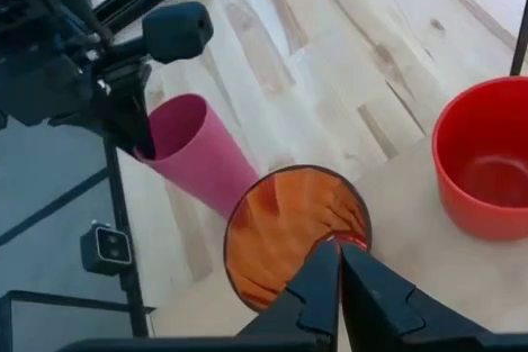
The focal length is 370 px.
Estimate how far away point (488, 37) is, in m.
0.388
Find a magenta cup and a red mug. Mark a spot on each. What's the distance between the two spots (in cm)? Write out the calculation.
Magenta cup: at (202, 161), depth ~ 32.0 cm
Red mug: at (517, 133), depth ~ 25.5 cm
Difference in the image plane ~ 24.0 cm
Depth difference = 32.0 - 25.5 = 6.5 cm
Distance = sqrt(difference in the image plane**2 + depth difference**2) = sqrt(24.0**2 + 6.5**2) = 24.9 cm
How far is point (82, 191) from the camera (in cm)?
178.7
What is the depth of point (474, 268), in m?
0.274
